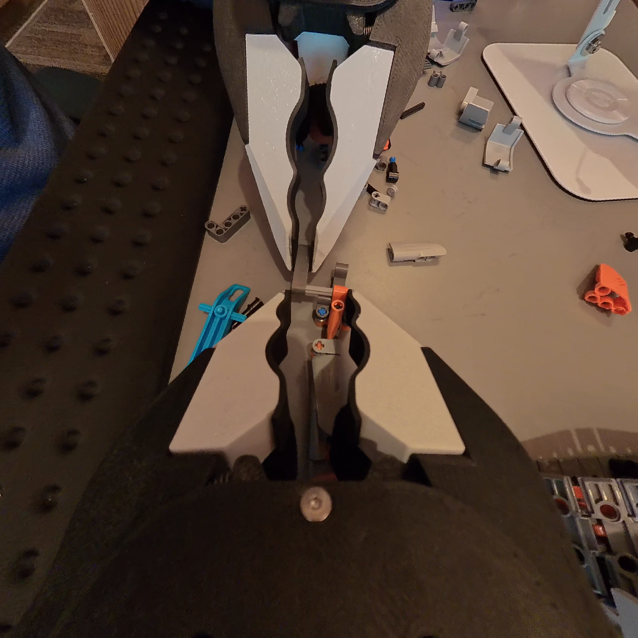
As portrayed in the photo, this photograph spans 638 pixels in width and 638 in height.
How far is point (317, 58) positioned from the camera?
13.3 centimetres

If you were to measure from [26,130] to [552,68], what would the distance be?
0.490m

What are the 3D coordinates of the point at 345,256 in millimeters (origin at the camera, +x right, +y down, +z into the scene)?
(19, -44, 190)

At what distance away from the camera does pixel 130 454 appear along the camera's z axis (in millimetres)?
61

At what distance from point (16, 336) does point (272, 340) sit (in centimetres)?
13.8

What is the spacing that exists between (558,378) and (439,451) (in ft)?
0.531

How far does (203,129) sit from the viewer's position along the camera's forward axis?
198 mm

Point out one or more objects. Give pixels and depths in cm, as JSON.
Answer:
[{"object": "thin grey axle", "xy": [312, 289], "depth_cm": 15.0}, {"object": "grey panel", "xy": [414, 252], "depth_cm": 18.6}]

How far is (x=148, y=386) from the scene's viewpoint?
0.137 metres

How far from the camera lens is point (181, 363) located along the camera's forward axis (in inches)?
6.09

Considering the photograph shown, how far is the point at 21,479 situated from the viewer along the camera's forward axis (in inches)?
4.42

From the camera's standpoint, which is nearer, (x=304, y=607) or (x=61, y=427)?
(x=304, y=607)

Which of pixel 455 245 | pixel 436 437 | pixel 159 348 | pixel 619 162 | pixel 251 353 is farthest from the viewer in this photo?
pixel 619 162

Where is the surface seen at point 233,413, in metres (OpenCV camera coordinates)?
(-0.023, 0.025, 0.070)

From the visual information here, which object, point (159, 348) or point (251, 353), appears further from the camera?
point (159, 348)

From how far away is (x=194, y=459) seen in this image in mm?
60

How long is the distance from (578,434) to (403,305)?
124 mm

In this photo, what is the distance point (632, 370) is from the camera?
17.3 centimetres
